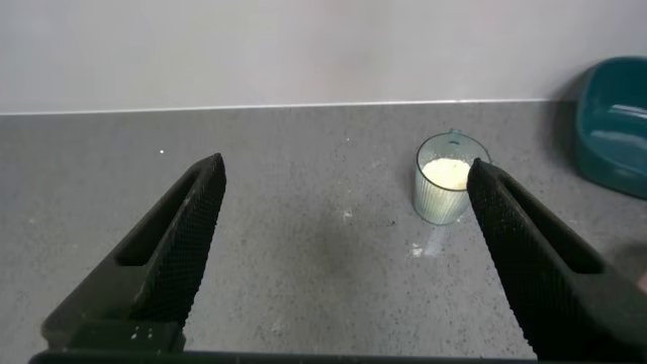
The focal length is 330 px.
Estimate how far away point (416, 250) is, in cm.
44.3
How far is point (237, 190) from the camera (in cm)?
54.0
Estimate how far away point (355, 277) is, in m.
0.43
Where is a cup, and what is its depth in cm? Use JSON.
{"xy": [444, 192], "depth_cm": 38.2}
